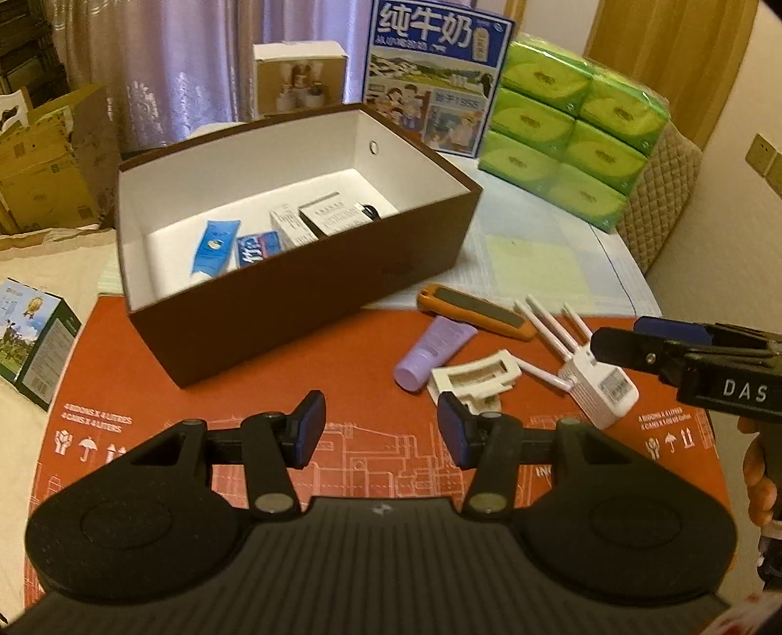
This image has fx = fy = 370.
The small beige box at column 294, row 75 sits 42.7 cm from the camera.
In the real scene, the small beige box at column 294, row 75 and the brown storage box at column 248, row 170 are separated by 15.5 cm, point to point.
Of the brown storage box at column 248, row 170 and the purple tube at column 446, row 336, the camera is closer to the purple tube.
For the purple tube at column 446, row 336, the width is 3.3 cm.
